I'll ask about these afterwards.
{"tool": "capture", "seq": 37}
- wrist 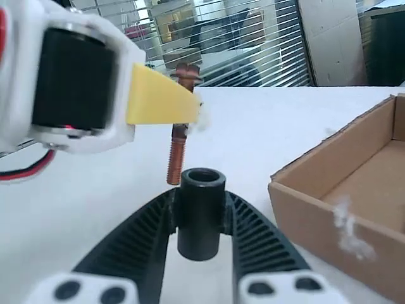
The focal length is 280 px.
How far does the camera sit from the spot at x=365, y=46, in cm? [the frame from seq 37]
131.7 centimetres
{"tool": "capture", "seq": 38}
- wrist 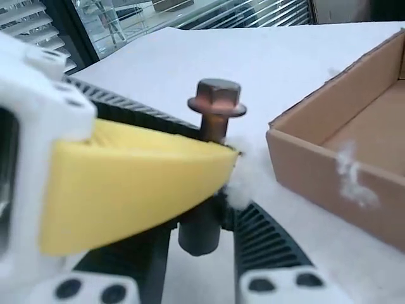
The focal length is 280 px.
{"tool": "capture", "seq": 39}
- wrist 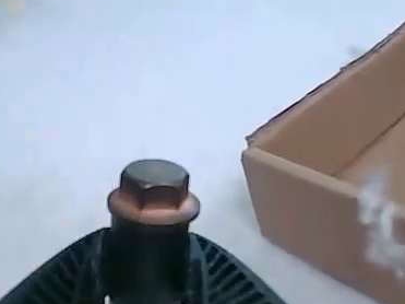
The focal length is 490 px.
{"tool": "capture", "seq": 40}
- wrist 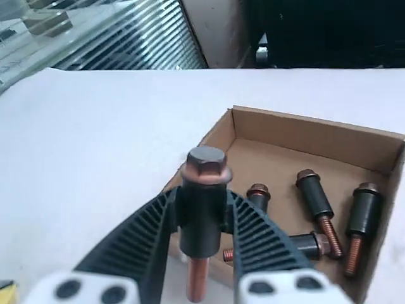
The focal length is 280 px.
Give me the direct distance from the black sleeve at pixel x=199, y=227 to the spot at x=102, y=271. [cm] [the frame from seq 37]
4.4 centimetres
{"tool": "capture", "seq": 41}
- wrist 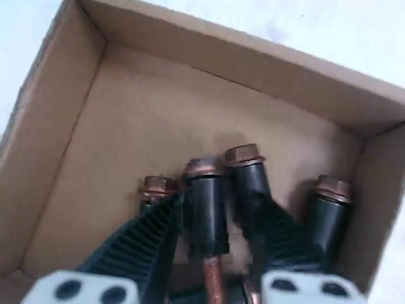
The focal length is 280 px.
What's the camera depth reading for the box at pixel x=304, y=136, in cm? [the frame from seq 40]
27.2 centimetres
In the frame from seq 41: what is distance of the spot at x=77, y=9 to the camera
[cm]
13.5 centimetres
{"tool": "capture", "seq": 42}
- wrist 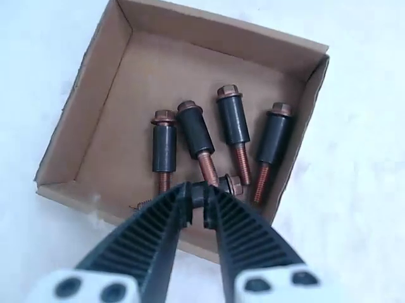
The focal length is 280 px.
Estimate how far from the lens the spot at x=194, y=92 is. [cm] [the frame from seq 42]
22.7 centimetres
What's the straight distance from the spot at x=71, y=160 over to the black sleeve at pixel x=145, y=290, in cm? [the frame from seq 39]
18.1 centimetres
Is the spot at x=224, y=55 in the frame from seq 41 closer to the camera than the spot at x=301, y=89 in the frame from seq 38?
Yes
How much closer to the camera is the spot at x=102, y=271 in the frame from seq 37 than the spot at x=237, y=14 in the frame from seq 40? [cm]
133.9 centimetres
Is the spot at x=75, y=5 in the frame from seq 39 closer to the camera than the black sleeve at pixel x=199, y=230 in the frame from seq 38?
No
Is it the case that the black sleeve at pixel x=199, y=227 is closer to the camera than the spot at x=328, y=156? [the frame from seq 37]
Yes
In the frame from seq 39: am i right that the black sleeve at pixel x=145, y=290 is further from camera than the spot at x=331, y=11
No
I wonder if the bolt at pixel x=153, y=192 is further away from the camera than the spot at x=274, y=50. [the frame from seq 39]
No
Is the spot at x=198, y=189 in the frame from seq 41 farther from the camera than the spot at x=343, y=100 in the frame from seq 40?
No
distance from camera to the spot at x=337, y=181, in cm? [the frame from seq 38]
13.8 centimetres
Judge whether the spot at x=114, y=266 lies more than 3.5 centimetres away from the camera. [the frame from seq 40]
Yes
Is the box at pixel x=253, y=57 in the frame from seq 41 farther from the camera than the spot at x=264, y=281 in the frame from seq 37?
Yes
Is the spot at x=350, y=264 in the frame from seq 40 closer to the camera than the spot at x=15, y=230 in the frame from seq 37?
Yes
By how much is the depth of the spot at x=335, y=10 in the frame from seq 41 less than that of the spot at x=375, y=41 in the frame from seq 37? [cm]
116.2 centimetres
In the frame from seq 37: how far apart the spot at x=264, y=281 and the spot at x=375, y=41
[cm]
155.3 centimetres
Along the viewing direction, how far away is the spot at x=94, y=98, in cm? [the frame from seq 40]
49.1 centimetres
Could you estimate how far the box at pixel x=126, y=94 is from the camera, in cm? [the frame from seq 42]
23.3 centimetres
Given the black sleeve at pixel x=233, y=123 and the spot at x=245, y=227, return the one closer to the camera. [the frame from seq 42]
The spot at x=245, y=227
